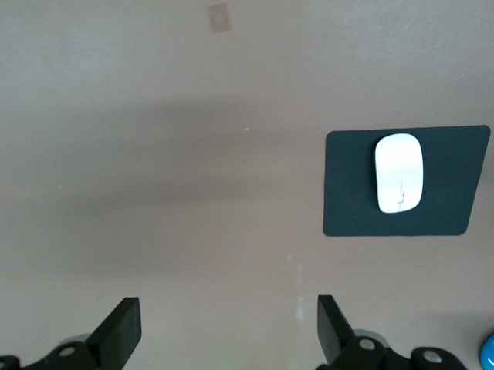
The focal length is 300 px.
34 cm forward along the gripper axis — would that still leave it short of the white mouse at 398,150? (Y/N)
N
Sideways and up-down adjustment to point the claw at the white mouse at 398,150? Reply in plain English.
For a straight-on approach to the white mouse at 398,150, shift the end effector 20.0 cm right and 9.1 cm up.
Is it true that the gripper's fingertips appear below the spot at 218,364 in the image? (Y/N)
N.
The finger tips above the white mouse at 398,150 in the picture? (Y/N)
N.
